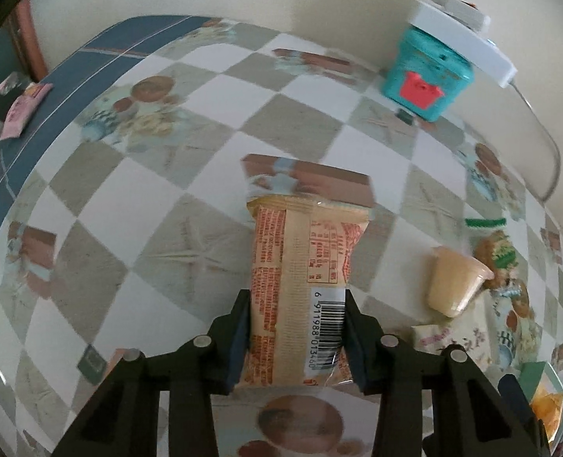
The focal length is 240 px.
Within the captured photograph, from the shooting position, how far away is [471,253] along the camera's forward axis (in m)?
0.157

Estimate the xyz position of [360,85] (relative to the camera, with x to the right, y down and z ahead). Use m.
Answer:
(0.084, -0.155, 0.218)

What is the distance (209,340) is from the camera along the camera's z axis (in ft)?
0.247

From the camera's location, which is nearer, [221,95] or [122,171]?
[122,171]

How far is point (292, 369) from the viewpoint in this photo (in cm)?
8.6

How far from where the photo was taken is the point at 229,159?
0.160 m

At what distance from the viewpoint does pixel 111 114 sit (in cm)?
16.7

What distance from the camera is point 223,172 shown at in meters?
0.156

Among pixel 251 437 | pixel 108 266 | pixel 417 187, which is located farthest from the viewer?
pixel 417 187

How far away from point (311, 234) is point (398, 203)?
0.326ft

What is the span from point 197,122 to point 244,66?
95 millimetres

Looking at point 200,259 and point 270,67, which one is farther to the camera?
point 270,67

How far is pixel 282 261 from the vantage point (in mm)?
100

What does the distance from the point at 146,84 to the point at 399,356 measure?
287 mm

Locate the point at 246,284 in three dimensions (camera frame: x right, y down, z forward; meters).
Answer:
(-0.020, 0.031, 0.131)

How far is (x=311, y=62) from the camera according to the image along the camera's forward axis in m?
0.224

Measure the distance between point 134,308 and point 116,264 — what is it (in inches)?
1.22

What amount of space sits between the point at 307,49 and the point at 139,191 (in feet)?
0.823

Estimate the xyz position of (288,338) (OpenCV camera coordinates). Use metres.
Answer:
(0.002, 0.044, 0.090)

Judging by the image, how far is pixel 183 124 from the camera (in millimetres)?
168

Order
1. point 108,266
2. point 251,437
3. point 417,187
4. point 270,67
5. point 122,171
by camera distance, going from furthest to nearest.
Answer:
point 270,67
point 417,187
point 122,171
point 108,266
point 251,437

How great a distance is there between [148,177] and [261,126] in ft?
0.306

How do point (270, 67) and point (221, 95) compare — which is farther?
point (270, 67)
